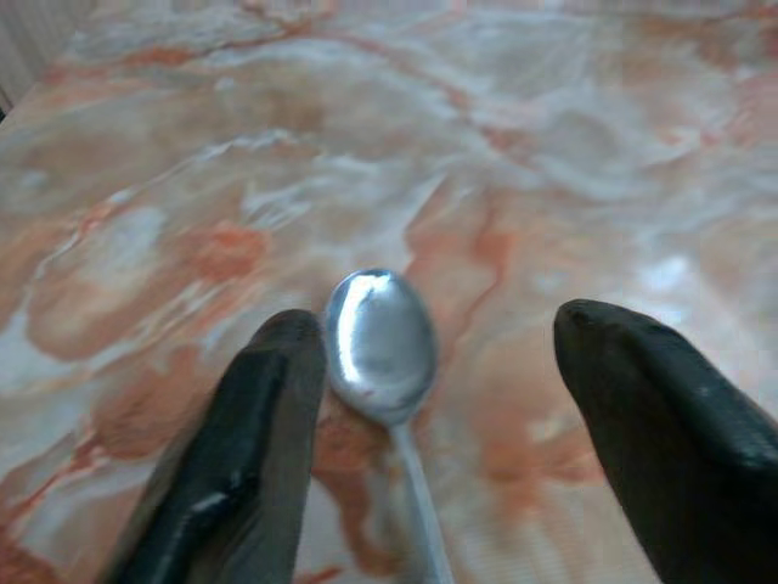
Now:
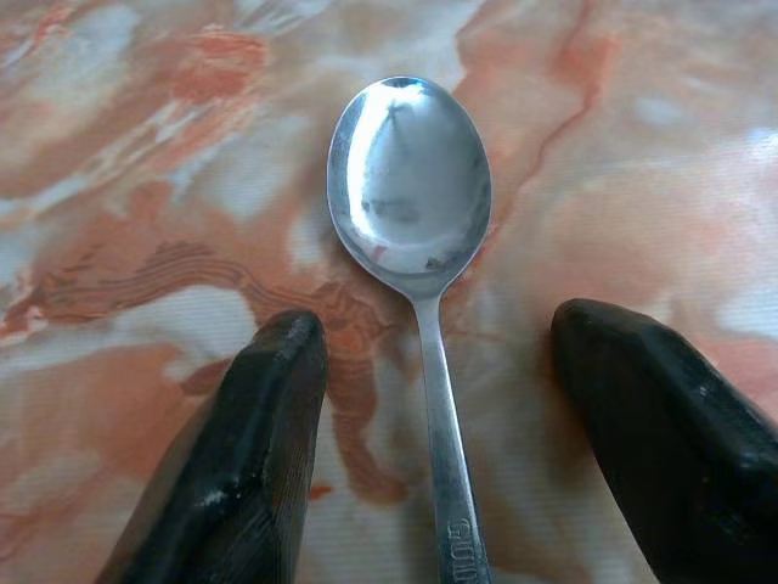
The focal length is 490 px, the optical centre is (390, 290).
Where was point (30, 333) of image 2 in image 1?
[95, 468]
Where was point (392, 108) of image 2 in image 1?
[368, 292]
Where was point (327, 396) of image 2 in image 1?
[333, 499]
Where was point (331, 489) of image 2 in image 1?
[342, 570]
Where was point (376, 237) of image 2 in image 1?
[360, 383]
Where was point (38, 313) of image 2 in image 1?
[101, 451]
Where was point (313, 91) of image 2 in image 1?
[304, 273]
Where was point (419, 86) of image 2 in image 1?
[387, 277]
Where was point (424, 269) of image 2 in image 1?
[396, 404]
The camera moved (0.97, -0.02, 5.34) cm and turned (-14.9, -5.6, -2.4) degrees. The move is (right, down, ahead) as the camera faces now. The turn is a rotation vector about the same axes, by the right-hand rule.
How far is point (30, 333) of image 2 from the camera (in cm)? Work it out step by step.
In image 1: (95, 468)
Lens distortion: small
Without the rotation = (95, 468) rotated by (14.9, 5.6, 2.4) degrees = (166, 318)
Disparity in x = 166 − 30 = 136 px
Pixels from centre = 166 − 390 = -224 px
Depth = (focal length × move right − pixels from centre × move ahead) / disparity = (490 × 0.97 − (-224) × 5.34) / 136 = (475.3 − (-1196.16)) / 136 = 1671.46 / 136 = 12.3 cm
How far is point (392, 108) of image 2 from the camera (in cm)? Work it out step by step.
In image 1: (368, 292)
Lens distortion: small
Without the rotation = (368, 292) rotated by (14.9, 5.6, 2.4) degrees = (419, 162)
Disparity in y = 162 − 108 = 54 px
Pixels from centre = 162 − 290 = -128 px
Depth = (focal length × move down − pixels from centre × move ahead) / disparity = (490 × (-0.02) − (-128) × 5.34) / 54 = (-9.8 − (-683.52)) / 54 = 673.72 / 54 = 12.5 cm
